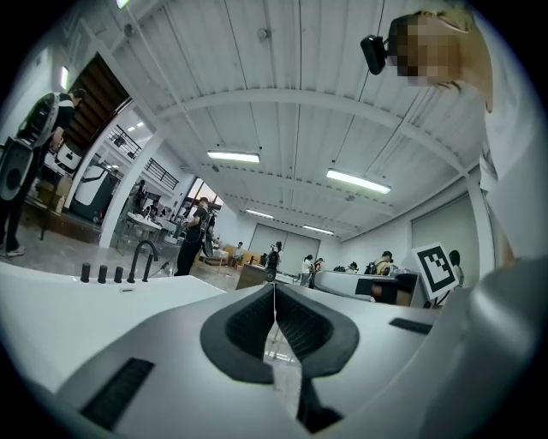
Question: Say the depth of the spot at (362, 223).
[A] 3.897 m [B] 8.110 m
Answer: [A] 3.897 m

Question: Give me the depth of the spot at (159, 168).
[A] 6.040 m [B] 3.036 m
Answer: [A] 6.040 m

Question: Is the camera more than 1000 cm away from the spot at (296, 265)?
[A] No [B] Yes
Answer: [A] No

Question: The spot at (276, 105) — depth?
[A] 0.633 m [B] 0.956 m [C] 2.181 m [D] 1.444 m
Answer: [D] 1.444 m

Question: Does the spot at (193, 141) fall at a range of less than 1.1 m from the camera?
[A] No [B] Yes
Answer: [A] No

